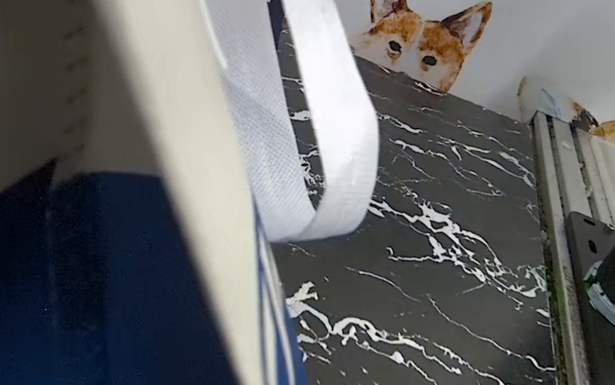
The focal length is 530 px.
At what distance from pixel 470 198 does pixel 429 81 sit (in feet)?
0.83

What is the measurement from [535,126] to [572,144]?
0.05 m

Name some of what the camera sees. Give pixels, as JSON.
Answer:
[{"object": "white strap handle", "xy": [290, 41]}]

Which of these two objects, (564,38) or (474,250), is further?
(564,38)

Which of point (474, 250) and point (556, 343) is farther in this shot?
point (474, 250)

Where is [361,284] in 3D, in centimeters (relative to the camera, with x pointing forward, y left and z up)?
(37.2, -3.6, -5.7)

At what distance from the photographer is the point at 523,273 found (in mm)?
435

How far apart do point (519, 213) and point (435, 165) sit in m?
0.09

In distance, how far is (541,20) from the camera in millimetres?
618

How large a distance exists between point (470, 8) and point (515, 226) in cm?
28.6

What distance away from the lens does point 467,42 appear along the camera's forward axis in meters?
0.66

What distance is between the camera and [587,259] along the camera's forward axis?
0.45 m

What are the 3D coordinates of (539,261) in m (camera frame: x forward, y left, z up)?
(0.453, -0.192, -0.051)

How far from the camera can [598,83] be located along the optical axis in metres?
0.64

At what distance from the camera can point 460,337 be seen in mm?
365

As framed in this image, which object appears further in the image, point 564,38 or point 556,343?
point 564,38

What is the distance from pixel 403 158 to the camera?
505 millimetres

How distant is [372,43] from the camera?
2.279 feet
